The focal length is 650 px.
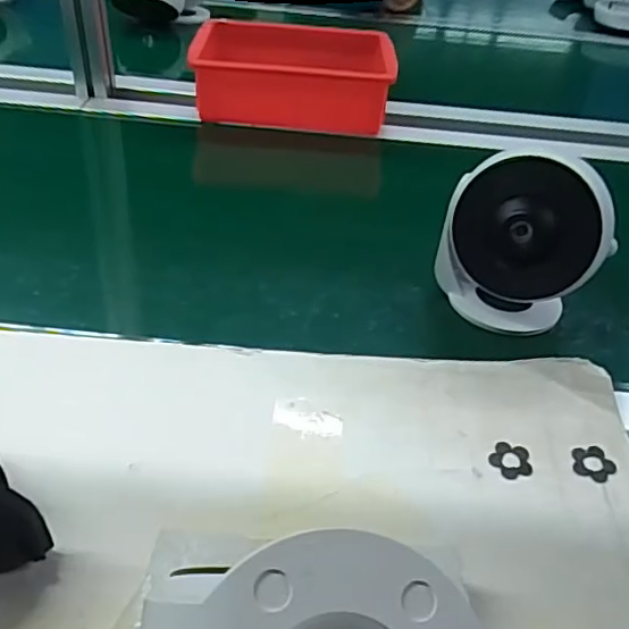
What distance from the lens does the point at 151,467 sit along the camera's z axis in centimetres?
38.2

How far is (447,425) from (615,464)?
0.346 feet

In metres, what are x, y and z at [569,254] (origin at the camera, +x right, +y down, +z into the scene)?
(0.184, -0.043, 0.466)

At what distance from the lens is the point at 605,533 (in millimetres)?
371

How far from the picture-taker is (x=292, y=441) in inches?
15.95

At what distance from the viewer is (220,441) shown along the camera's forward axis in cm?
40.2

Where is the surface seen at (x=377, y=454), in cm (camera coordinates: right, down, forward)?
(3.9, 8.7, 40.2)

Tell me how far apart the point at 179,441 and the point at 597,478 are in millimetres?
259

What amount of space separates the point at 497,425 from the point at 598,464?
0.07m

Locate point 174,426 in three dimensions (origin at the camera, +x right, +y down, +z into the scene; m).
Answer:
(-0.089, 0.071, 0.410)

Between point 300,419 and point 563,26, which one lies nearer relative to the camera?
point 300,419

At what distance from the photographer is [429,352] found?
50.1 centimetres

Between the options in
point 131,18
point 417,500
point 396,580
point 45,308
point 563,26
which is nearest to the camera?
point 396,580

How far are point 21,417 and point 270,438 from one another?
0.507ft

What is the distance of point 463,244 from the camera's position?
1.623ft

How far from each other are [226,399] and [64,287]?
18.1 centimetres

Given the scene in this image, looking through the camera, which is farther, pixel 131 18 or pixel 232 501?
pixel 131 18

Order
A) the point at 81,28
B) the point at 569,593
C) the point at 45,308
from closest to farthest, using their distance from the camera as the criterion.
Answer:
the point at 569,593
the point at 45,308
the point at 81,28

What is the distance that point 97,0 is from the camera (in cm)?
74.9

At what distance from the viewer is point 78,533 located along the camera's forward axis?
34.2cm

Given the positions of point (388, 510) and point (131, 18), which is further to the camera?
point (131, 18)

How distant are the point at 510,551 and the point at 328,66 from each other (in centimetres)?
59.3

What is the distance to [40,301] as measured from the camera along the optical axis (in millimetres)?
497
